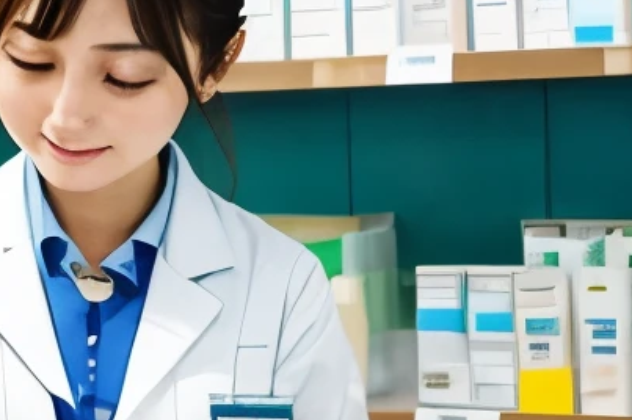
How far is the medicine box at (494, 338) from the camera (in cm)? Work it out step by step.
Endpoints: (490, 266), (493, 409)
True size: about 24.2 cm
Apparent size = sqrt((493 - 490)^2 + (409 - 266)^2) = 143 px
Focal length: about 1760 px
Distance = focal length * true size / apparent size = 1760 * 24.2 / 143 = 297.8 cm
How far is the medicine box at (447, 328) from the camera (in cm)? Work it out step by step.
Endpoints: (441, 266), (444, 407)
True size: about 24.3 cm
Apparent size = sqrt((444 - 441)^2 + (407 - 266)^2) = 141 px
Distance = focal length * true size / apparent size = 1760 * 24.3 / 141 = 303.3 cm
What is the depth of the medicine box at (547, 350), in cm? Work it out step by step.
Endpoints: (540, 267), (547, 414)
True size: about 24.4 cm
Apparent size = sqrt((547 - 540)^2 + (414 - 267)^2) = 147 px
Distance = focal length * true size / apparent size = 1760 * 24.4 / 147 = 292.1 cm
